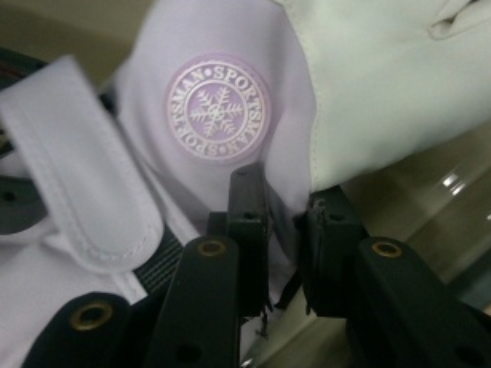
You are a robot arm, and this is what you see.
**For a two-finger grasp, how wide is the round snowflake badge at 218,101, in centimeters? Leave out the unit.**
2.3

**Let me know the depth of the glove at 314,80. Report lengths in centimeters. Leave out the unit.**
7.7

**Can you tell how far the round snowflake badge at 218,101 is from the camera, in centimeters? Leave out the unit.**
7.9

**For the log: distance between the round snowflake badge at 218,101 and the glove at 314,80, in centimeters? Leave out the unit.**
2.2

